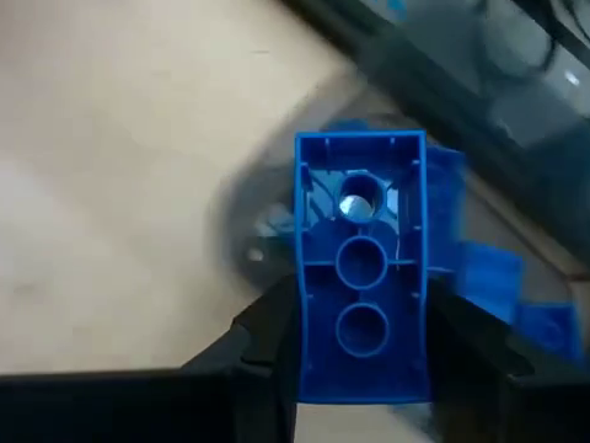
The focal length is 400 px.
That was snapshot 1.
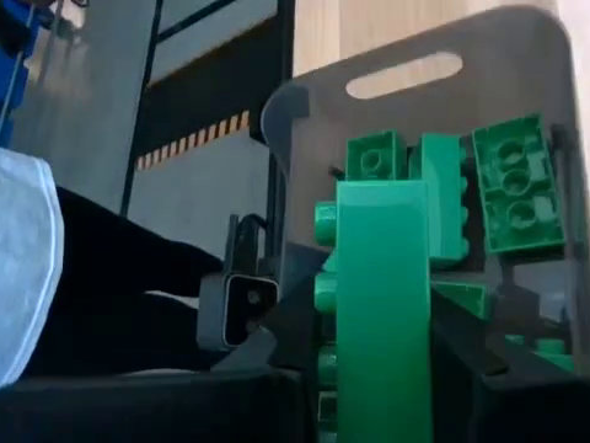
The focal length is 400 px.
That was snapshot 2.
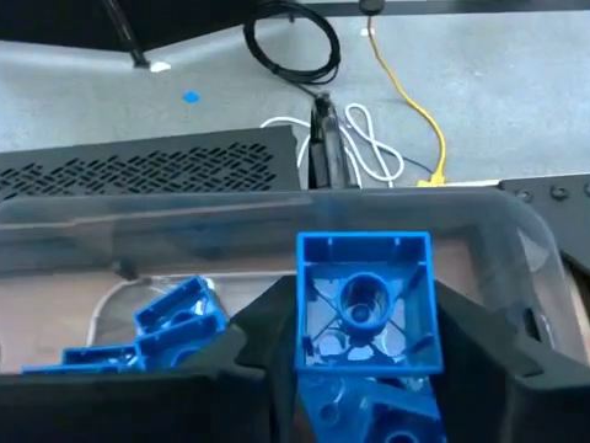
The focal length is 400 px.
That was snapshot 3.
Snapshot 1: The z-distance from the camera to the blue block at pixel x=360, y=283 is 97 mm.
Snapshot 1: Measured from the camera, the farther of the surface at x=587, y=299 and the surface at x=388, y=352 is the surface at x=587, y=299.
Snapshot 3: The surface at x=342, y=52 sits 1326 mm from the camera.
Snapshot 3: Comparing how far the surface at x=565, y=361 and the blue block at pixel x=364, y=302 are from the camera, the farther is the blue block at pixel x=364, y=302.
